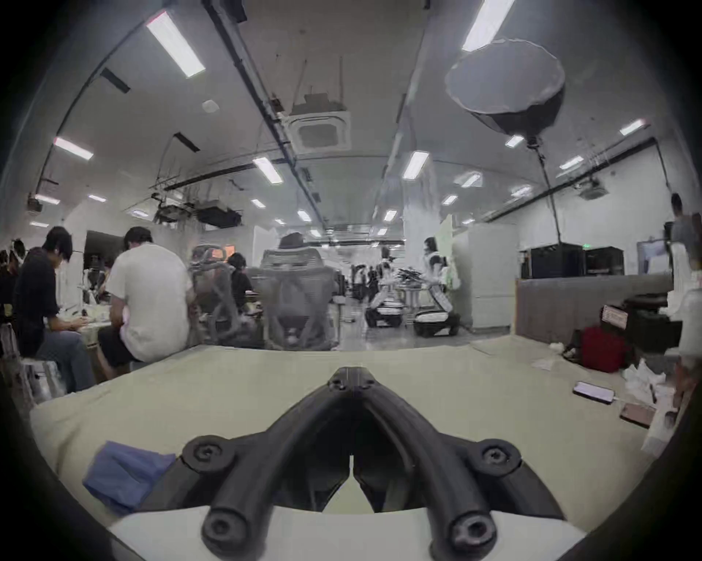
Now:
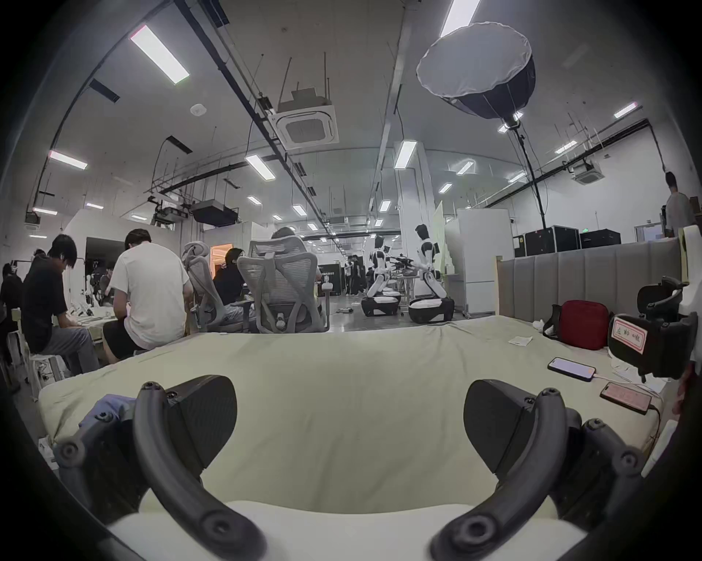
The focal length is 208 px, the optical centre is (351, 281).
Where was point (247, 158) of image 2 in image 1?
[255, 160]
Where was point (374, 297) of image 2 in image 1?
[378, 308]
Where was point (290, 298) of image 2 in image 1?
[303, 312]
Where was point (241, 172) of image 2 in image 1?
[248, 174]
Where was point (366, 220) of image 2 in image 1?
[369, 229]
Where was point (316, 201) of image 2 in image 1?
[320, 208]
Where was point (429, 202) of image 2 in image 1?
[435, 213]
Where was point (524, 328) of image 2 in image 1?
[543, 350]
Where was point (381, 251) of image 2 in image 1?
[386, 262]
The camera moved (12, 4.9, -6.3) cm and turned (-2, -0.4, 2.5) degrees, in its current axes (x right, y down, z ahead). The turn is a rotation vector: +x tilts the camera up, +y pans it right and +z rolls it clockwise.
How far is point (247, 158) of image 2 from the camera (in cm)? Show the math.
Same point in image 1: (255, 160)
Lens distortion: too large to triangulate
Estimated depth: about 346.4 cm
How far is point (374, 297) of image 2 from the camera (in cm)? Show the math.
Same point in image 1: (378, 308)
Lens distortion: small
Without the rotation = (378, 308) rotated by (2, 0.4, -2.5) degrees = (380, 299)
Shift in x = 380 - 374 = 6 px, too small to triangulate
Estimated depth: about 399.5 cm
